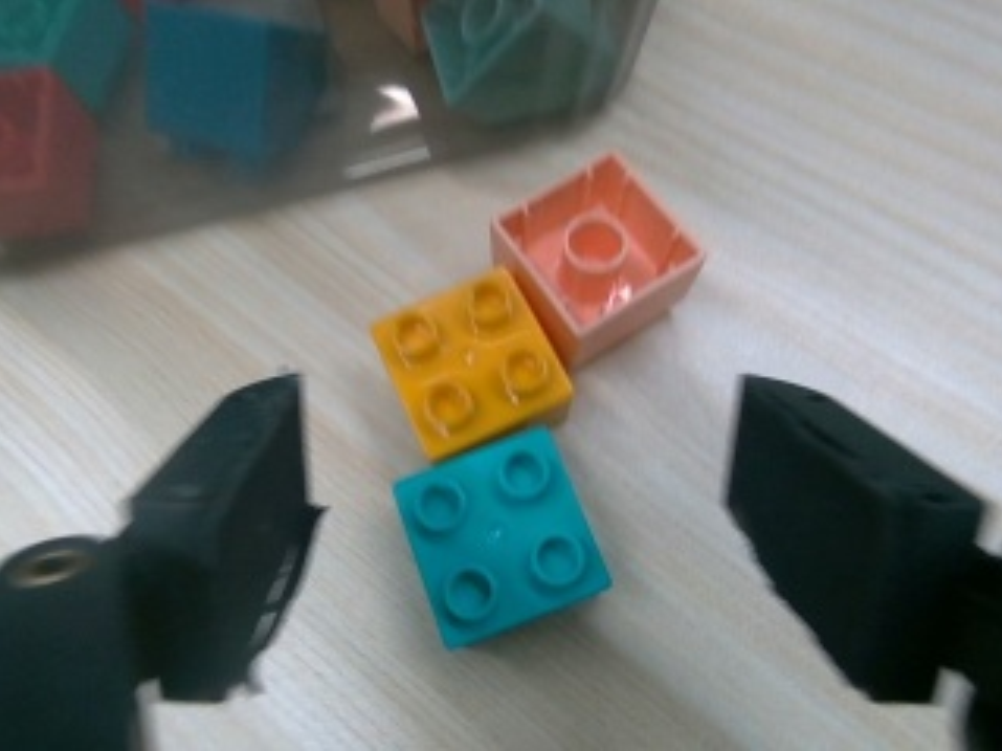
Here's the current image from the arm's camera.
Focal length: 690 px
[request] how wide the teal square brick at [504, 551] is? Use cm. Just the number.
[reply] 3.1
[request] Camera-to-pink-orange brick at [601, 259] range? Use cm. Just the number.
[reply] 14.4
